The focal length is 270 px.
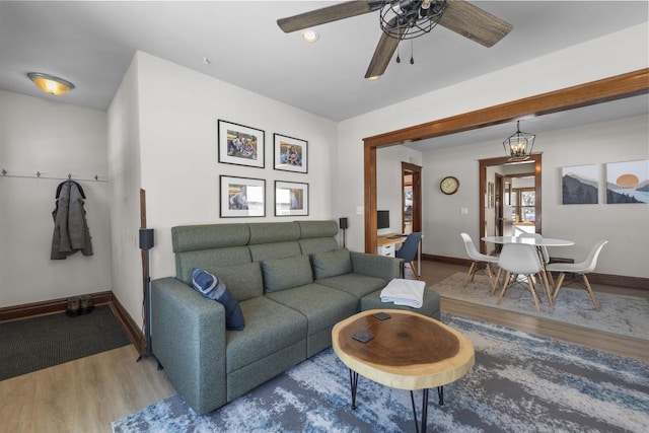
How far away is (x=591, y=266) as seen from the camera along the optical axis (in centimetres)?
323

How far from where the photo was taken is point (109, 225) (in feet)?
11.9

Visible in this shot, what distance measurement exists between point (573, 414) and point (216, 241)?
2787 millimetres

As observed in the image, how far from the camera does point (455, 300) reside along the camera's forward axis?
3.57m

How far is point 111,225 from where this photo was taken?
3559 mm

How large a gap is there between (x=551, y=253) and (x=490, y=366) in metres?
3.99

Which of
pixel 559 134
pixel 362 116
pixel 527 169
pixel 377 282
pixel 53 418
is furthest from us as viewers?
pixel 527 169

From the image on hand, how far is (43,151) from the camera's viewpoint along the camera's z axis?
3201mm

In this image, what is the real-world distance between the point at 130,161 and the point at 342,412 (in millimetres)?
2767

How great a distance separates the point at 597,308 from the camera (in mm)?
3156

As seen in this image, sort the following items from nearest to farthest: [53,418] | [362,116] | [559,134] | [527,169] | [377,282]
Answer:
[53,418] < [377,282] < [362,116] < [559,134] < [527,169]

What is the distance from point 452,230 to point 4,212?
7170 millimetres

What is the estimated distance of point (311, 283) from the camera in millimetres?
2838

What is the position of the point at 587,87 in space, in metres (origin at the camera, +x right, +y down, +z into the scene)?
(2.13, -1.04, 2.15)

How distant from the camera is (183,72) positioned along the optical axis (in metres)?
2.49

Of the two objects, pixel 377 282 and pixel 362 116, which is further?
pixel 362 116

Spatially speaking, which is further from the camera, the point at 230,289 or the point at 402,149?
the point at 402,149

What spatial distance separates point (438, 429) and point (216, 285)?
5.14ft

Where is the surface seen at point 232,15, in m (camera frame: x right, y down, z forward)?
(-0.64, -1.39, 1.84)

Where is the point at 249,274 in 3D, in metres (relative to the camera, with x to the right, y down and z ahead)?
(-0.67, 0.52, 2.41)

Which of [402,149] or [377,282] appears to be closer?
[377,282]

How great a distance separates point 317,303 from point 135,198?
190 cm

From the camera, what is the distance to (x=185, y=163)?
8.18 ft
